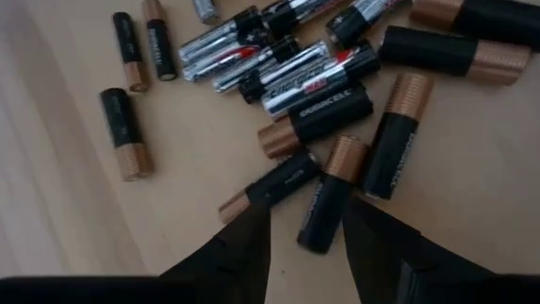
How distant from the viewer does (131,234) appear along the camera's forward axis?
162 mm

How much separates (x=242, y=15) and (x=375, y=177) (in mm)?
94

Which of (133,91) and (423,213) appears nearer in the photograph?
(423,213)

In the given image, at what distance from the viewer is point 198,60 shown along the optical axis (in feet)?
0.490

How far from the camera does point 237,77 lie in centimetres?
14.3

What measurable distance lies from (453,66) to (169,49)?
0.130 meters

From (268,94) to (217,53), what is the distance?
3.6cm

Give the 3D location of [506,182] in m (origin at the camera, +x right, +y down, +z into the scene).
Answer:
(0.088, 0.011, 0.112)

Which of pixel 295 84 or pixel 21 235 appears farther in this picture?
pixel 21 235

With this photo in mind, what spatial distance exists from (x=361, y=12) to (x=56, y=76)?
17.8cm

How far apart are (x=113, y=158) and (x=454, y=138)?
167 millimetres

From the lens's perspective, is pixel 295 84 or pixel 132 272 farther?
pixel 132 272

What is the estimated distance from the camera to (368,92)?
5.09 inches

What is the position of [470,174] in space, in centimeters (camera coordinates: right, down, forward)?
(7.7, 0.9, 11.5)

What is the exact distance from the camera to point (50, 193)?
0.181 metres

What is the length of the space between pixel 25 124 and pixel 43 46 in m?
0.050

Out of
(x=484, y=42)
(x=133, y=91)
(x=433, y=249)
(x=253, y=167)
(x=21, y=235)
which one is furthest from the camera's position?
(x=21, y=235)

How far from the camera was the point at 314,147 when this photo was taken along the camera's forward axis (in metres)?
0.135

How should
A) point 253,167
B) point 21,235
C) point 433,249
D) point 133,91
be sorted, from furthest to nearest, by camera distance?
1. point 21,235
2. point 133,91
3. point 253,167
4. point 433,249

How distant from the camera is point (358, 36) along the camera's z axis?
0.418 feet

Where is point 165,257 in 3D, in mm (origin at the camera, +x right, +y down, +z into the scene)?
(-53, 54, 154)

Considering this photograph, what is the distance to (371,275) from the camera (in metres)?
0.078

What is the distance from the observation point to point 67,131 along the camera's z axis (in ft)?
0.591
